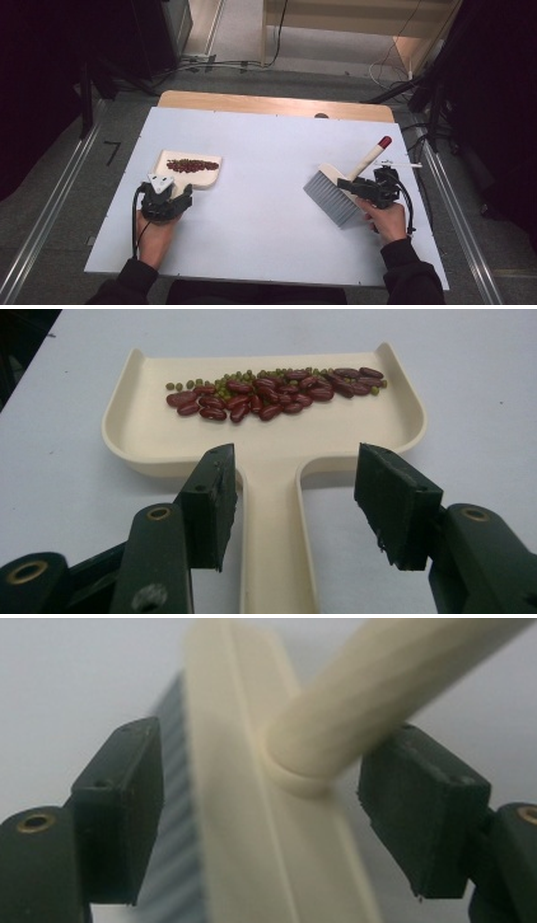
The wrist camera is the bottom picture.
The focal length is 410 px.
What depth would a depth sensor at the camera report for the surface at (x=523, y=719) in centimetres?
=> 14.0 cm
Between the surface at (x=406, y=892) and the surface at (x=40, y=698), which is at greater depth?
=> the surface at (x=40, y=698)
What's the distance to the surface at (x=101, y=860) from the camera position in centimetres?
=> 7.0 cm
What is the distance between the camera and the surface at (x=99, y=630) in centimetres?
=> 23.9 cm
